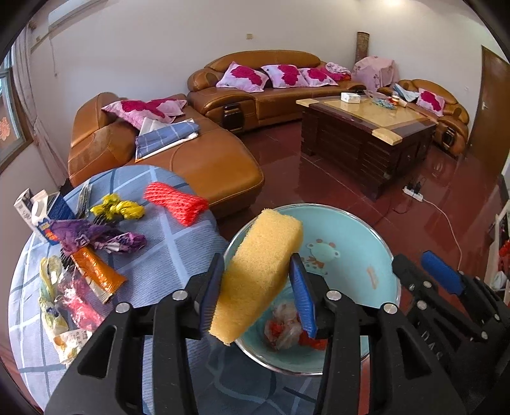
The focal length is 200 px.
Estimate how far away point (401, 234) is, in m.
0.898
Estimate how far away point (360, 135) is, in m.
0.968
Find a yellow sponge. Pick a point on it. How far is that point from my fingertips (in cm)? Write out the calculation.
Where the fingertips would meet: pixel (254, 261), depth ≈ 13.1 cm
Yellow sponge: pixel (258, 271), depth ≈ 10.9 cm
Ahead = object depth − fingertip depth = 10.9 − 13.1 = -2.2 cm
Right of the fingertips ≈ 0.2 cm
Down from the fingertips ≈ 0.1 cm
Total distance = √(ahead² + right² + down²) = √((-2.2)² + 0.2² + 0.1²) = 2.2 cm
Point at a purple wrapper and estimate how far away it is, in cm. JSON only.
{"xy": [95, 234], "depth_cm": 19.9}
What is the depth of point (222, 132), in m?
1.018
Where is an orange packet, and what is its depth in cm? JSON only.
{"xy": [97, 274], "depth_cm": 18.0}
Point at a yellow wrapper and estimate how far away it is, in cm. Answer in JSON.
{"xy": [117, 207], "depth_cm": 25.2}
